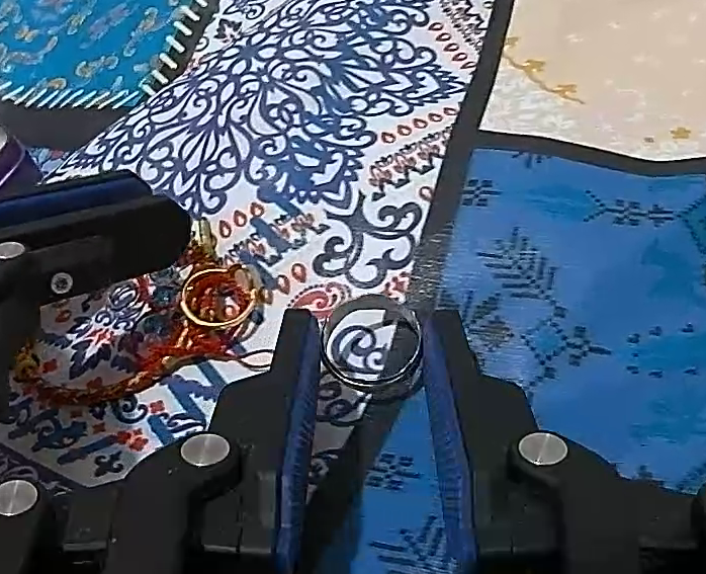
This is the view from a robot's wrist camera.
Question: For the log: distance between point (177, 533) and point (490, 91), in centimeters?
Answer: Best guess: 15.4 centimeters.

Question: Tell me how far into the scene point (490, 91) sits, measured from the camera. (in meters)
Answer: Its depth is about 0.179 meters.

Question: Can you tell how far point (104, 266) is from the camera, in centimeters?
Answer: Depth: 13.4 centimeters.

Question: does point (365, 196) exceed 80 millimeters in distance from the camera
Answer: yes

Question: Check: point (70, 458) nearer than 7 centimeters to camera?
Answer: no

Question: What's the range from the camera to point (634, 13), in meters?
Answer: 0.201 meters, roughly.

